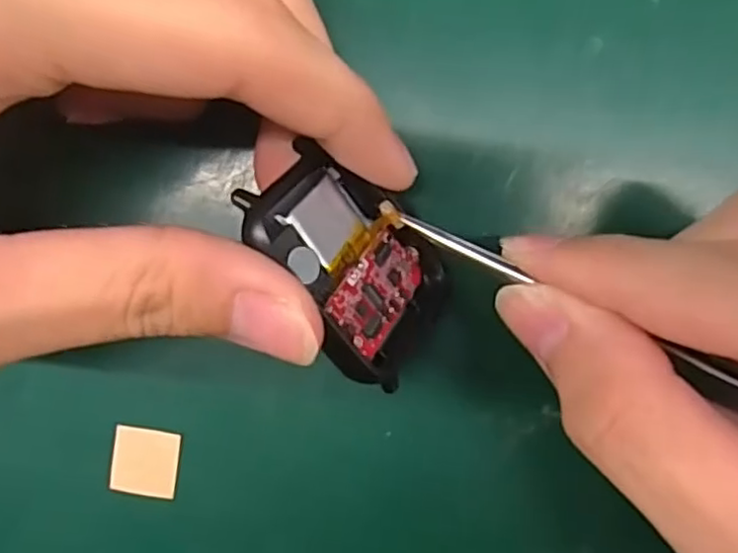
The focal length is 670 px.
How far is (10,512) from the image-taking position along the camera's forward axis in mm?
158

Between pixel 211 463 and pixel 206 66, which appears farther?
pixel 211 463

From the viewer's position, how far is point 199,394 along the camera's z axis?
0.506 ft

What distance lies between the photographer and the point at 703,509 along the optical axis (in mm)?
108

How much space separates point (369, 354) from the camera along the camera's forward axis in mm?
132

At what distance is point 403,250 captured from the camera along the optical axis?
0.148 meters

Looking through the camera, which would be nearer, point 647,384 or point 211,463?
point 647,384

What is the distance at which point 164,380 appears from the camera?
0.153m

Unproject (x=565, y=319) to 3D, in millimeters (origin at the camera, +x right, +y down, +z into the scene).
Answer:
(36, 8, 125)

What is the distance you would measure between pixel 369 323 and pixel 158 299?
4.2cm

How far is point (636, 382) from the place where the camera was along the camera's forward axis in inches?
4.50

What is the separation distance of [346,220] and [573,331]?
4.9 centimetres

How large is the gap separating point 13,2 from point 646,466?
116mm

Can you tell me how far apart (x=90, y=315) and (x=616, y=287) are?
89mm

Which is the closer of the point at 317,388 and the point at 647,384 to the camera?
the point at 647,384

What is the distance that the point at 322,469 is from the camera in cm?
15.8

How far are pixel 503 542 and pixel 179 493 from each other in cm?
7.7

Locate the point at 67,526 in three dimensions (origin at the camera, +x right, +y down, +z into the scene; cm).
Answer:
(-7.2, 5.9, 15.9)

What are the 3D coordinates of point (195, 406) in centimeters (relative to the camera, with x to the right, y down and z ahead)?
(-4.0, 3.0, 15.5)

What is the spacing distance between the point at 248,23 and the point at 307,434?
0.305 ft

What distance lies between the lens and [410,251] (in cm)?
14.9
